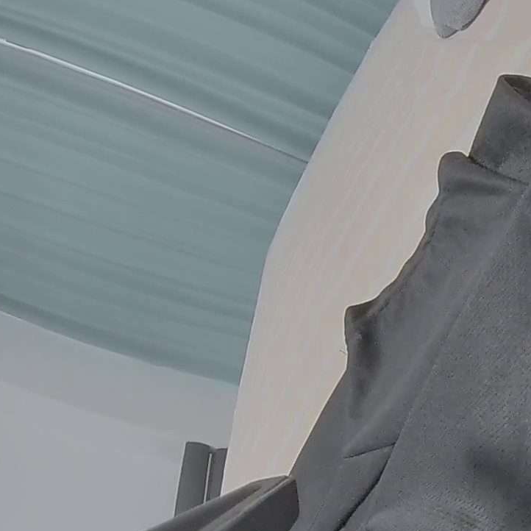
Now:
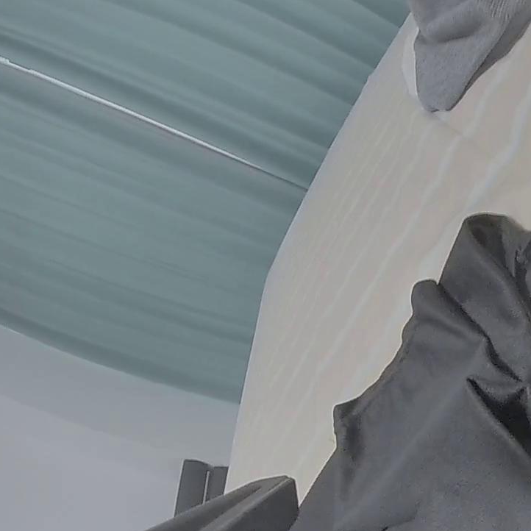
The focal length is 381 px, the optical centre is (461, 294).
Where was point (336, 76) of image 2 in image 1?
[337, 46]
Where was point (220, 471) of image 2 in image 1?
[221, 452]
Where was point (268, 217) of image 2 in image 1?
[270, 191]
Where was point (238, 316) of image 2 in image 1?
[241, 295]
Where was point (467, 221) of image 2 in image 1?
[502, 79]
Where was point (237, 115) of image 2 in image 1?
[237, 87]
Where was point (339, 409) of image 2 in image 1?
[351, 312]
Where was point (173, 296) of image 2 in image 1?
[175, 275]
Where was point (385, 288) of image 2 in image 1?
[399, 203]
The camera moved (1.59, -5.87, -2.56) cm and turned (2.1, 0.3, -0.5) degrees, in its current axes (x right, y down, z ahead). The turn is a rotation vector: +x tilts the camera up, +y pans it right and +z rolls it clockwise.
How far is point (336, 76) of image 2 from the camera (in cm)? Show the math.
Match in image 1: (337, 46)
Lens distortion: too large to triangulate
Depth: about 134.1 cm
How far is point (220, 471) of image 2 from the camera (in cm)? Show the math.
Match in image 1: (221, 452)
Lens distortion: too large to triangulate
Depth: about 191.7 cm
